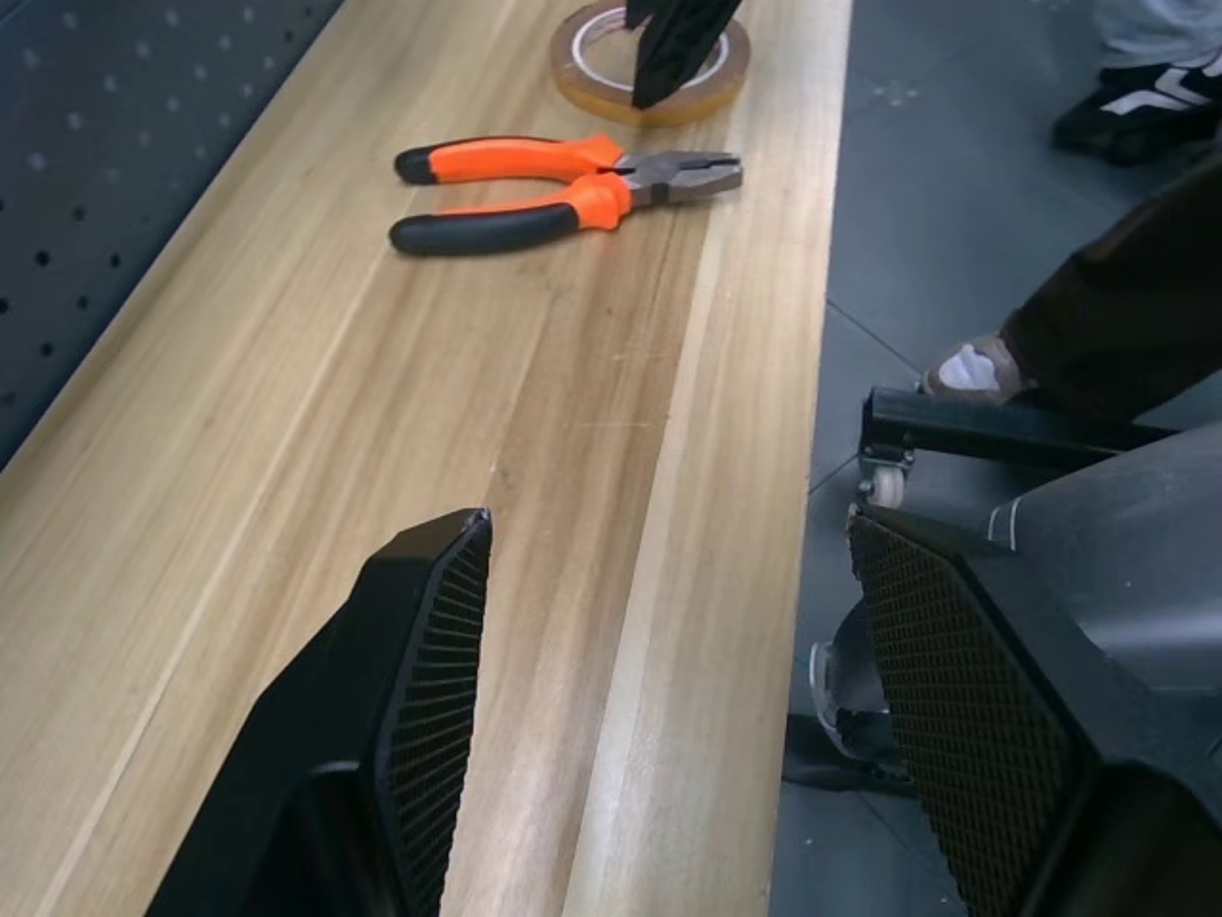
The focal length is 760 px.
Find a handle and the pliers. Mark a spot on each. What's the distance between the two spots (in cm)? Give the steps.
Handle: at (485, 157), depth ≈ 34.1 cm
Pliers: at (617, 182), depth ≈ 32.2 cm
Offset across the image ≈ 6.3 cm
Depth offset = 34.1 - 32.2 = 1.9 cm
Distance = sqrt(offset across the image^2 + depth offset^2) = sqrt(6.3^2 + 1.9^2) = 6.6 cm
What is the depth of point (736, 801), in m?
0.207
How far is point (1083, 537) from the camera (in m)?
0.324
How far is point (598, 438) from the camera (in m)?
0.271
